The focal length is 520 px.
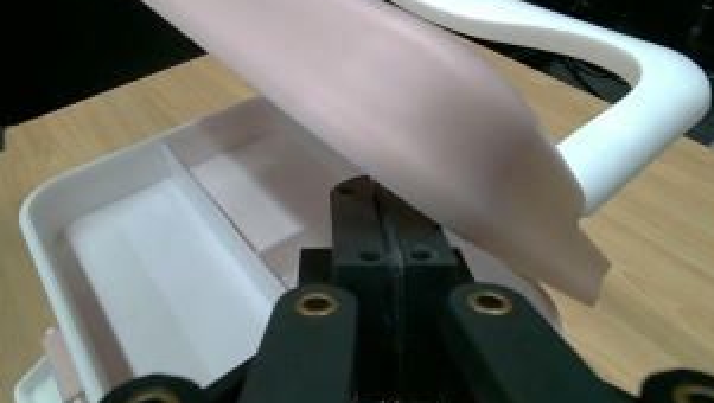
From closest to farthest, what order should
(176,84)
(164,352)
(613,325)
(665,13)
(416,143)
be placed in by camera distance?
(416,143), (164,352), (613,325), (176,84), (665,13)

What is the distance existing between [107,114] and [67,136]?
0.05m

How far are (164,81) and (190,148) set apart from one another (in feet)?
1.05

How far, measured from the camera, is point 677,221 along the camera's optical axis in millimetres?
407

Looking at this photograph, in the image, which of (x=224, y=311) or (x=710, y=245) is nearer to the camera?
(x=224, y=311)

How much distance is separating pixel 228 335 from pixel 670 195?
377mm

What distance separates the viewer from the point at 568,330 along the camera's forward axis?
34.0cm

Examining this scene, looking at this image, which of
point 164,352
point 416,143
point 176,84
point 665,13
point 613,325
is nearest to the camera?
point 416,143

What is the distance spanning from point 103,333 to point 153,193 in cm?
8.9

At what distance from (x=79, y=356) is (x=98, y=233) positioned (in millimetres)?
95

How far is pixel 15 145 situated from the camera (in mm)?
489

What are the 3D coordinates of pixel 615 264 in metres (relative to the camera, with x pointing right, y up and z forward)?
(0.184, -0.045, 0.379)

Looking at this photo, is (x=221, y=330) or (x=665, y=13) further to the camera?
(x=665, y=13)

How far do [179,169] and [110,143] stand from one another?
10.27 inches

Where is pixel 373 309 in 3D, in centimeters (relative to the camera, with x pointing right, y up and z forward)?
(0.2, -1.6, 8.0)

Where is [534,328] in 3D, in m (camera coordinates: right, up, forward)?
(0.022, -0.016, 0.067)

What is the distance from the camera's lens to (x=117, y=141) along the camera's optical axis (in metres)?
0.49

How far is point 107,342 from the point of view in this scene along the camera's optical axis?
21.4 cm

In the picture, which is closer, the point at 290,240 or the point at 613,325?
the point at 290,240

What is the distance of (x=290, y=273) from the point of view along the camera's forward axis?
233 mm

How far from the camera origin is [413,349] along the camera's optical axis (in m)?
0.08

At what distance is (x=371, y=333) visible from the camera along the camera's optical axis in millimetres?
80

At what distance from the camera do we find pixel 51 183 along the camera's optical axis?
24.9 centimetres
